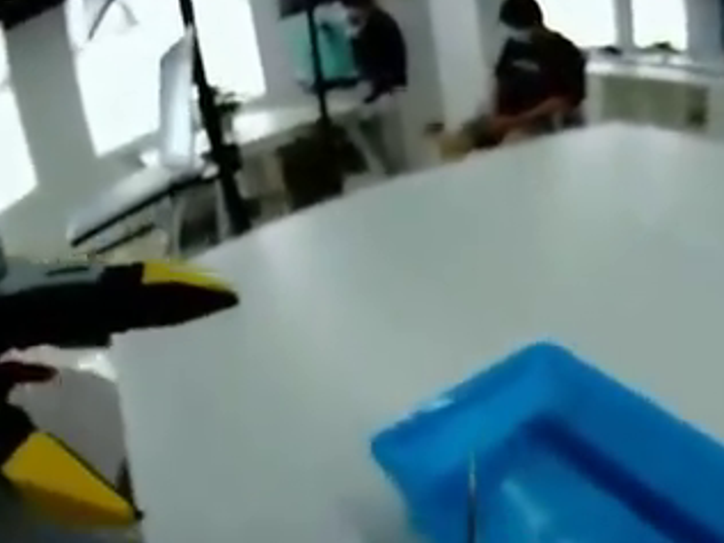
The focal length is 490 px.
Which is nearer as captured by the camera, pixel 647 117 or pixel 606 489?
pixel 606 489

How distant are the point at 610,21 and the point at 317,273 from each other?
5.467 metres

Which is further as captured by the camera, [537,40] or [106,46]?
[106,46]

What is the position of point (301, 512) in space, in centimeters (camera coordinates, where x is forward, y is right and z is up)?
(26.0, -4.1, -13.9)

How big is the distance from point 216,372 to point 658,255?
447 millimetres

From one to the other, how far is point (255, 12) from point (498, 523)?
4243mm

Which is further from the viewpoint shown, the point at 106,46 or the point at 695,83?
the point at 106,46

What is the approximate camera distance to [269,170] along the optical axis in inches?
107.71

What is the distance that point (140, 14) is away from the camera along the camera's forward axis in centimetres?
326.3

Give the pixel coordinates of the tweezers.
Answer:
[473, 518]

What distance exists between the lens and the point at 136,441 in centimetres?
35.8

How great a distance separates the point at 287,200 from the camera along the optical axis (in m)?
2.768

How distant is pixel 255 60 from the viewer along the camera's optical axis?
3.754 m

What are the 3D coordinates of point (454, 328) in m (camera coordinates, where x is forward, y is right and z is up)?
(0.394, 0.076, -0.047)

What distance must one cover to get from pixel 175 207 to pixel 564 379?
7.561 feet

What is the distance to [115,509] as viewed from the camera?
0.121 metres

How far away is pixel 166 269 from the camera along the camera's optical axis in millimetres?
218

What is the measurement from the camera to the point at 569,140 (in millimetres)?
915
